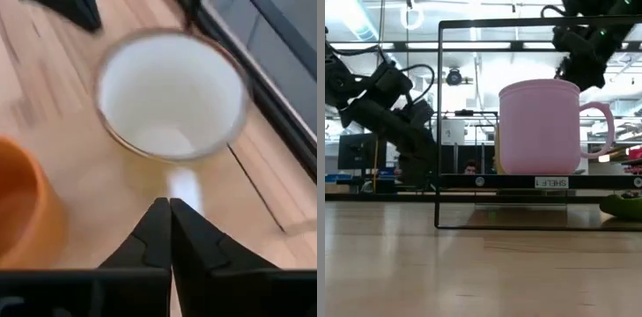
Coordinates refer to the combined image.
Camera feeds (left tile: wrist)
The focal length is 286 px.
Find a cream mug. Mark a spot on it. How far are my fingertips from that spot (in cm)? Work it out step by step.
Where the fingertips would meet: at (174, 209), depth ≈ 10.9 cm
Cream mug: at (170, 93), depth ≈ 18.5 cm
Ahead = object depth - fingertip depth = 18.5 - 10.9 = 7.6 cm
Right of the fingertips ≈ 0.5 cm
Down from the fingertips ≈ -6.2 cm
Straight-line distance = √(ahead² + right² + down²) = √(7.6² + 0.5² + (-6.2)²) = 9.8 cm
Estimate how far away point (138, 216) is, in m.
0.262
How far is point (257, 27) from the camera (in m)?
1.476
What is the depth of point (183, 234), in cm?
7.8
